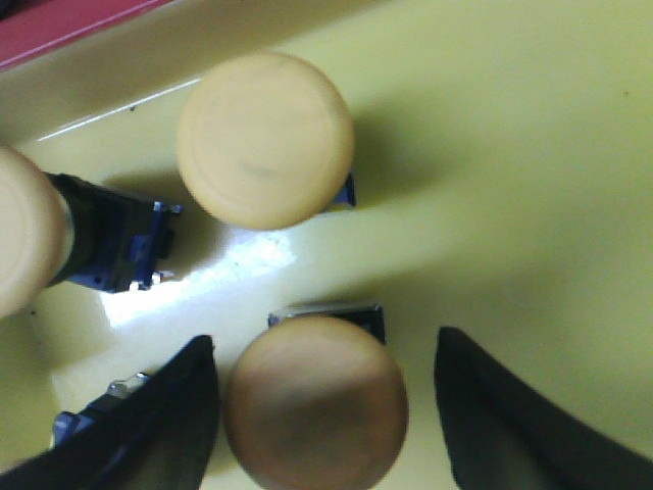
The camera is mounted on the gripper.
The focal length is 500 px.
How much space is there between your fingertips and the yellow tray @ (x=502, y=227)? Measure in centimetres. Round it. Close to 9 centimetres.
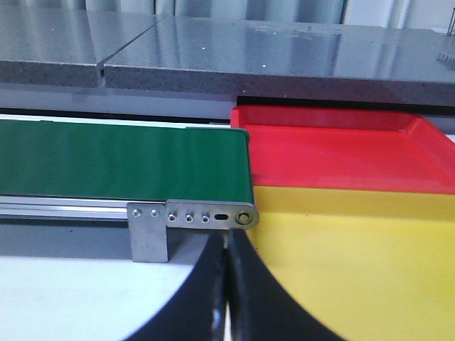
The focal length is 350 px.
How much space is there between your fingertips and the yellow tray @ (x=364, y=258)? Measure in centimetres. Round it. Close to 27 centimetres.
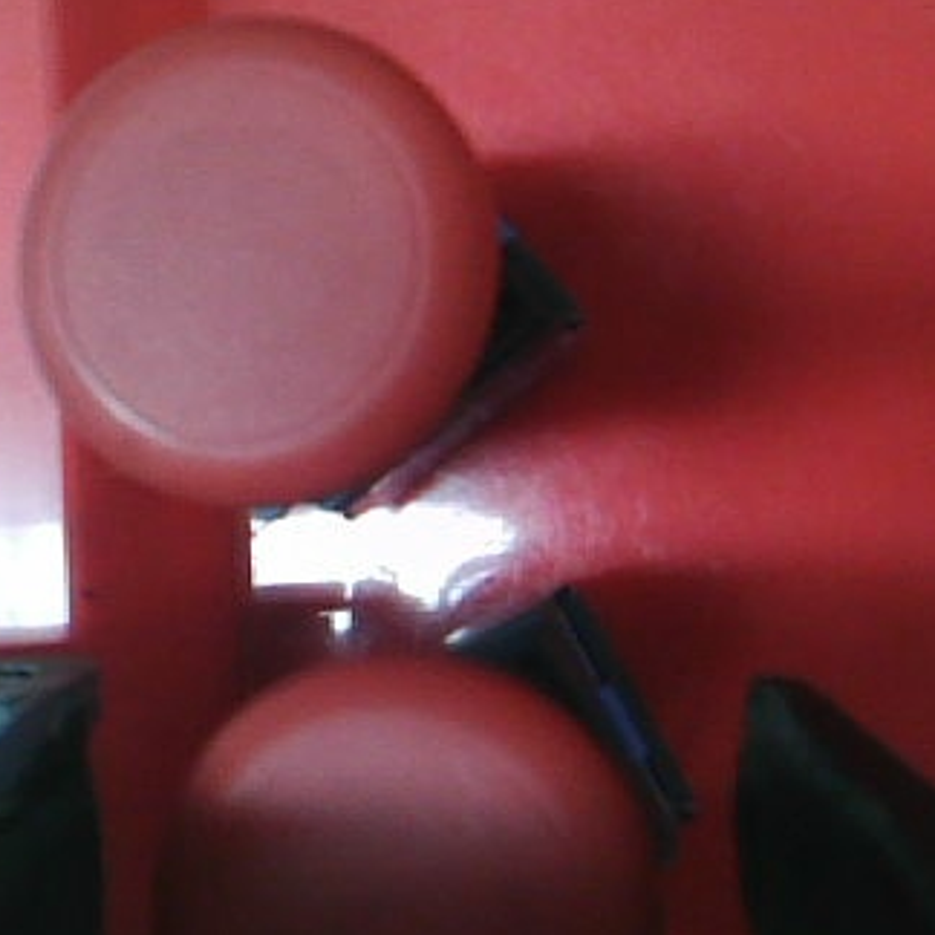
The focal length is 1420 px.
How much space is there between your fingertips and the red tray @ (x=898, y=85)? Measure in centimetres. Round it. Close to 11 centimetres.
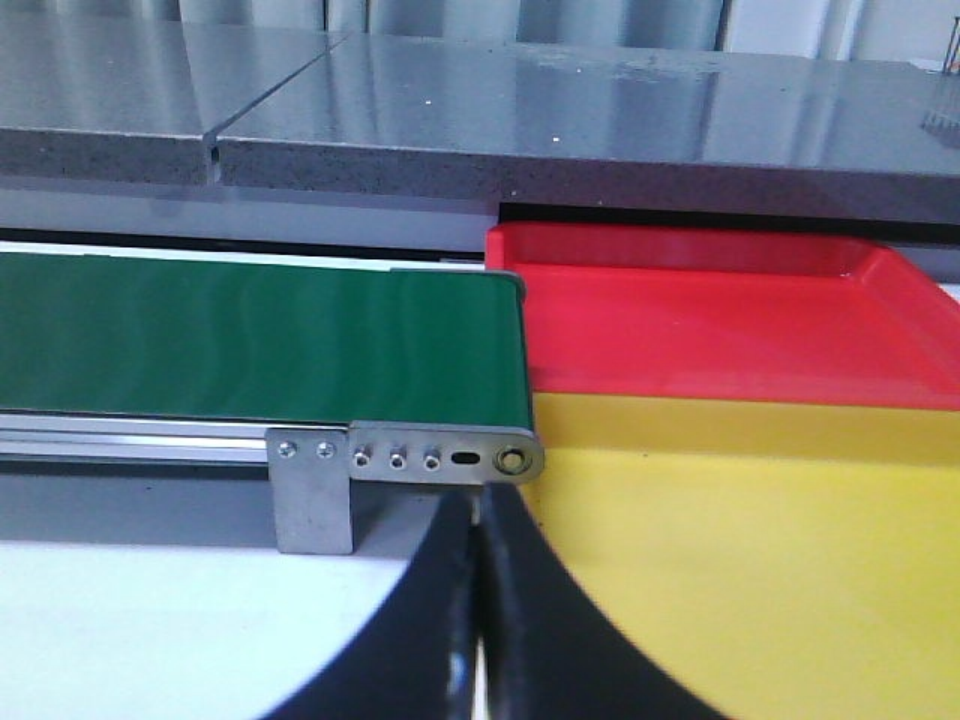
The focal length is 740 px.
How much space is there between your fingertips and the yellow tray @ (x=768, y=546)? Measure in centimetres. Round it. Close to 27 centimetres.
